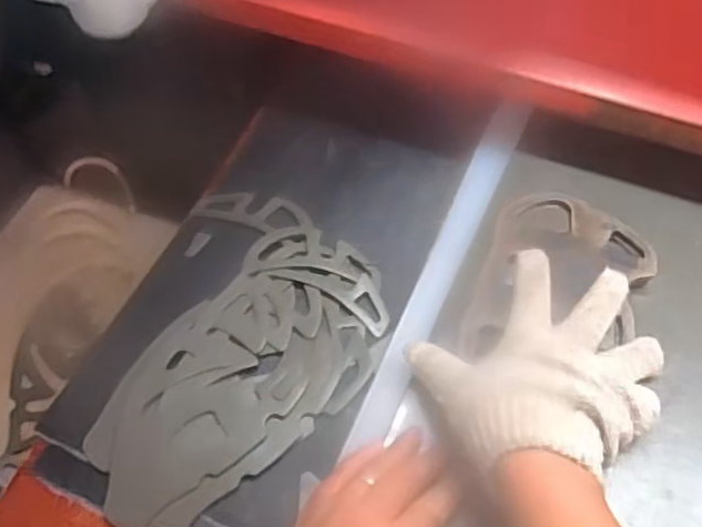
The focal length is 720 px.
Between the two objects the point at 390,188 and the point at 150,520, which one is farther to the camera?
the point at 390,188

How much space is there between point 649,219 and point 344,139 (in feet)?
0.88

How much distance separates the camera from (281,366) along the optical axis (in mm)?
539

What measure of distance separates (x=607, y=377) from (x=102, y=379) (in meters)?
0.36

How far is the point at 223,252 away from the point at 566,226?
0.27 m

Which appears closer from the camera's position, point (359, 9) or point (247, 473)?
point (247, 473)

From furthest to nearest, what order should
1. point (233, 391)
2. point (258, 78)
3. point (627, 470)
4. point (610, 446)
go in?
point (258, 78), point (233, 391), point (627, 470), point (610, 446)

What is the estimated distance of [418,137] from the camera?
0.73 m

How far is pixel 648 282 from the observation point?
0.53 meters

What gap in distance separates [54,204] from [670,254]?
0.76 metres

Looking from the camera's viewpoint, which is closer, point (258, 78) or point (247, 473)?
point (247, 473)

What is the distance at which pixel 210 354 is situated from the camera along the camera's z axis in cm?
54.4

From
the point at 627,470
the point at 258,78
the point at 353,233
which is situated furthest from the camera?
the point at 258,78

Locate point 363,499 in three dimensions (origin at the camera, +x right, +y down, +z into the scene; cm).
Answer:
(0.7, 14.1, 43.1)

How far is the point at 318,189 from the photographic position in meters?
0.62

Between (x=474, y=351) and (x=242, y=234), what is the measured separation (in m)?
0.22

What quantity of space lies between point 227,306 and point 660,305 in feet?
1.06

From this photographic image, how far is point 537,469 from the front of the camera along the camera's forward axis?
37.0 cm

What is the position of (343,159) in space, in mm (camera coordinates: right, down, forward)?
(-7, -92, 641)

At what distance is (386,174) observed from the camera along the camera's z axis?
0.63 metres

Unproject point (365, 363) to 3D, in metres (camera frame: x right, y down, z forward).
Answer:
(0.011, 0.075, 0.543)

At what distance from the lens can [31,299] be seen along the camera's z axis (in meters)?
0.89

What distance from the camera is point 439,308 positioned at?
1.721 feet
